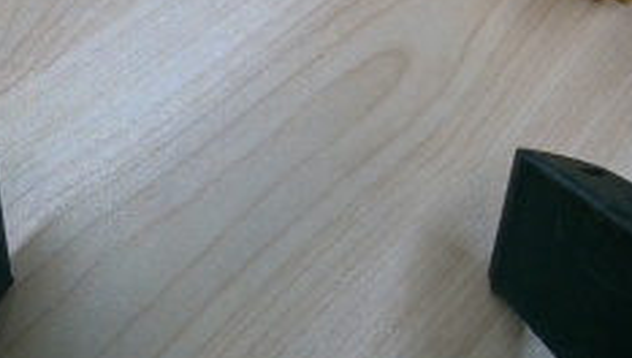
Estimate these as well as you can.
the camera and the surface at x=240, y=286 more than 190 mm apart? no
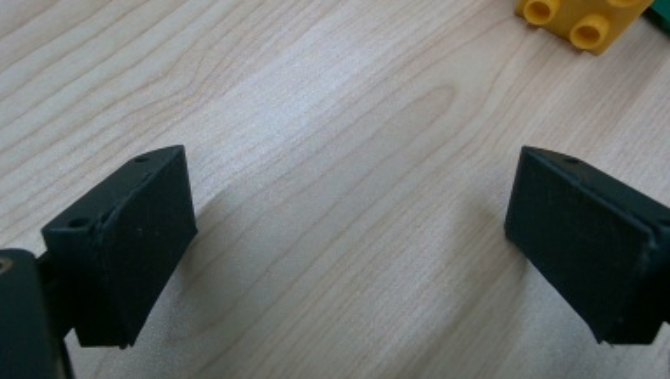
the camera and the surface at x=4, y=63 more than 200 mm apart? no
